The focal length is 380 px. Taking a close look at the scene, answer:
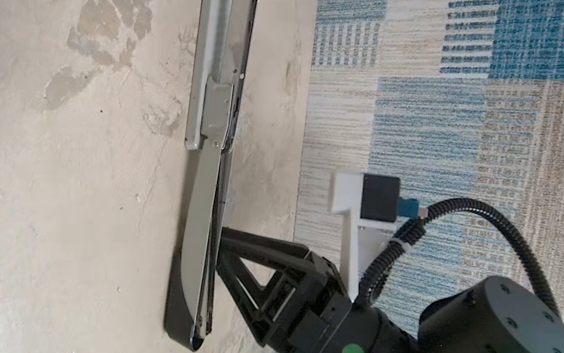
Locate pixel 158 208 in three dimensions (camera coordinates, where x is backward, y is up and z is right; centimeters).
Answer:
(-24.8, -2.0, -8.5)

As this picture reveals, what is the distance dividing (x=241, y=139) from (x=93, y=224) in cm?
21.5

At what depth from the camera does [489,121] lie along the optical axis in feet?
2.17

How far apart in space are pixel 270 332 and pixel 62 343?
0.15 meters

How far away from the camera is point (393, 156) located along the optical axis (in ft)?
2.29

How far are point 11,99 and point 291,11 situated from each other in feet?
1.39

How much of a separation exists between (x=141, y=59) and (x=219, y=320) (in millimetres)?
270

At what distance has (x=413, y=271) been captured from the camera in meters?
0.71

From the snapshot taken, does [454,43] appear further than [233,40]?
Yes

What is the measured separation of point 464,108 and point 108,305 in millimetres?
608

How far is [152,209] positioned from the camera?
0.24 meters

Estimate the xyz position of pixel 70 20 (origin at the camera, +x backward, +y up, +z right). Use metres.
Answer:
(-0.154, 0.066, -0.095)

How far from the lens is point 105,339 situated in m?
0.21

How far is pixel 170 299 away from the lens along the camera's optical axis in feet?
0.91

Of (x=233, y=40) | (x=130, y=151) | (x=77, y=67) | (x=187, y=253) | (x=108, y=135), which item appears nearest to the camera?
(x=77, y=67)

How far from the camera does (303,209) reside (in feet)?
2.46

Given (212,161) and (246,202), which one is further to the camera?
(246,202)

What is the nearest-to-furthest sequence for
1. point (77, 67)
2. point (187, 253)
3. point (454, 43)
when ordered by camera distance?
point (77, 67) → point (187, 253) → point (454, 43)

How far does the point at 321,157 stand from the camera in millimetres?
731

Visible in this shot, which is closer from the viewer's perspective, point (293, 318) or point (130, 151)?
point (130, 151)

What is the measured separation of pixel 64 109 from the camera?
157 mm

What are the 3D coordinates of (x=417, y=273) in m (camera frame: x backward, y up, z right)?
(-0.708, -0.148, 0.208)

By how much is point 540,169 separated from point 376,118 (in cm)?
22.2
